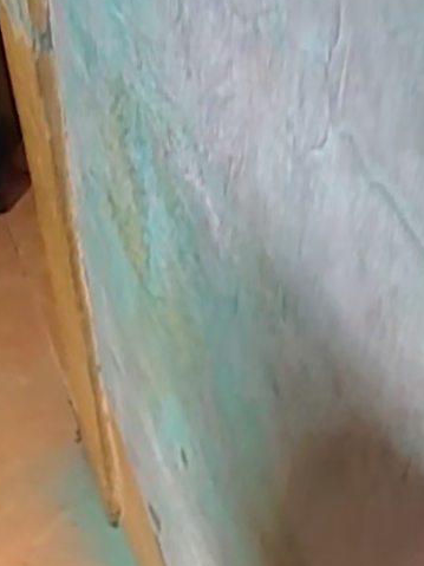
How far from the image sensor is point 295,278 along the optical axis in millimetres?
320

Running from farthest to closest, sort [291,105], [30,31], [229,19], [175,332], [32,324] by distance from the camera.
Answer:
[32,324]
[30,31]
[175,332]
[229,19]
[291,105]

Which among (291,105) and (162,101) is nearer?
(291,105)

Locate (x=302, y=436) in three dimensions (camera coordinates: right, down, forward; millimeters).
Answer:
(42, 71, 362)

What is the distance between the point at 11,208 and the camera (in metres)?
1.923

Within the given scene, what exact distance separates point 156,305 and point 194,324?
0.287 feet

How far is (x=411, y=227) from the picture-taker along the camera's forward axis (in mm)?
228

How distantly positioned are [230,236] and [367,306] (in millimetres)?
130

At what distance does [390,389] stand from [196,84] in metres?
0.186

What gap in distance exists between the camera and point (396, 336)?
0.834 feet

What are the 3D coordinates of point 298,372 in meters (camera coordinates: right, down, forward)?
(0.038, 0.040, 0.347)

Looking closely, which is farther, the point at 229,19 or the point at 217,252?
the point at 217,252

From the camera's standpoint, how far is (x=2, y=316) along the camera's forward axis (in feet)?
5.778

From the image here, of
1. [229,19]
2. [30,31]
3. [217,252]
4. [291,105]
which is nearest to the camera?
[291,105]

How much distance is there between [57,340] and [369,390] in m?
1.425

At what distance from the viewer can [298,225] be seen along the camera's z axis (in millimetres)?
310

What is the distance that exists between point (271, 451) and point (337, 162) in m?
0.193

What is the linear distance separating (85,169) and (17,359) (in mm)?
997

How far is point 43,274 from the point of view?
1.850 m

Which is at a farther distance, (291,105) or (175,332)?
(175,332)

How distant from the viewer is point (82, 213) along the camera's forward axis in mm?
800

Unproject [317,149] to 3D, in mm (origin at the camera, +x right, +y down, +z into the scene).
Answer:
(35, -44, 275)

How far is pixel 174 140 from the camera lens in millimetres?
438
